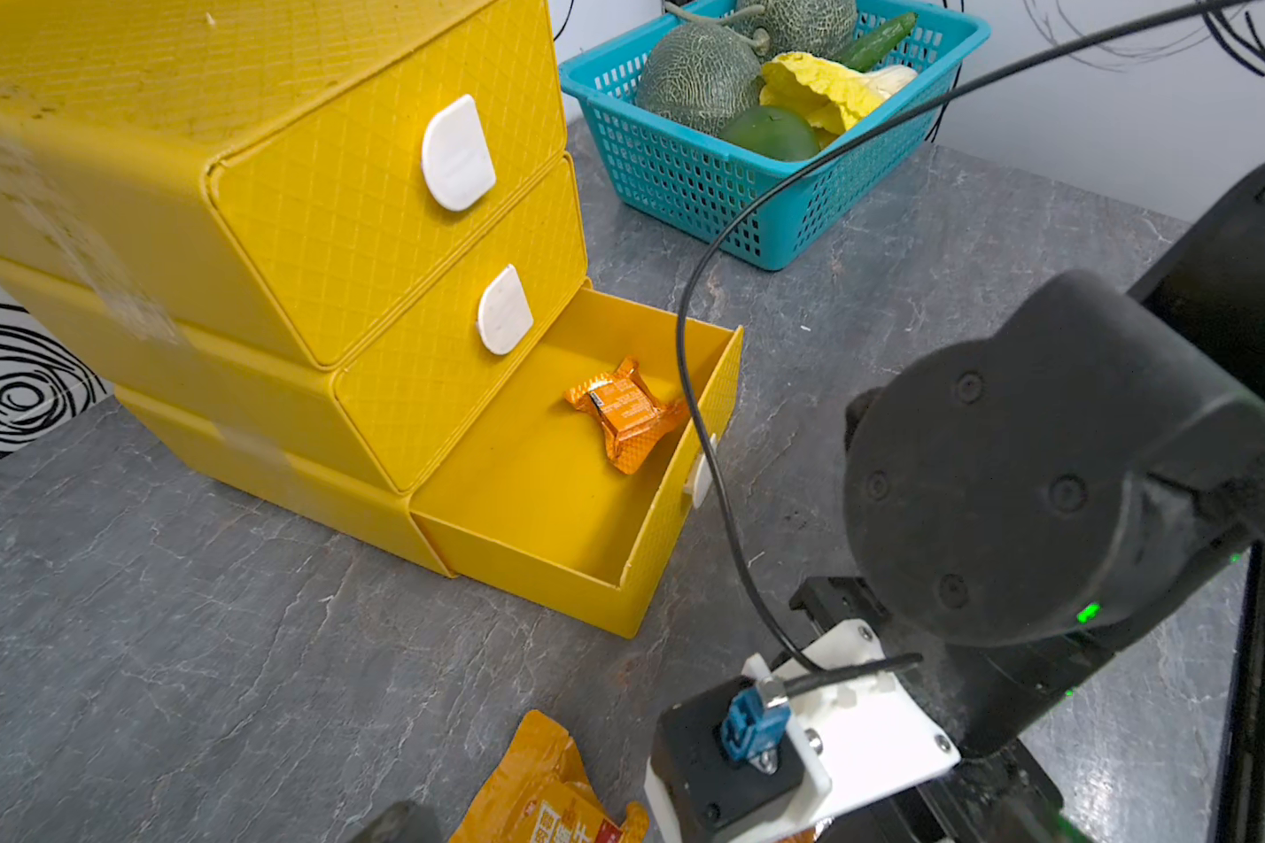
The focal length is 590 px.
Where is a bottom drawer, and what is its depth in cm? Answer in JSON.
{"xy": [532, 516], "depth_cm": 36.7}
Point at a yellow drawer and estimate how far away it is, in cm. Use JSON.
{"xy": [154, 121], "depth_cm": 18.8}
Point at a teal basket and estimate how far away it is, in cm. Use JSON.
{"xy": [686, 177], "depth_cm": 48.3}
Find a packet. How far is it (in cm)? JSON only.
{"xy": [538, 838], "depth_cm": 25.7}
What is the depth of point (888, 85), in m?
0.550
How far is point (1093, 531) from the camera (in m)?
0.102
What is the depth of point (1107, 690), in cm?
31.5
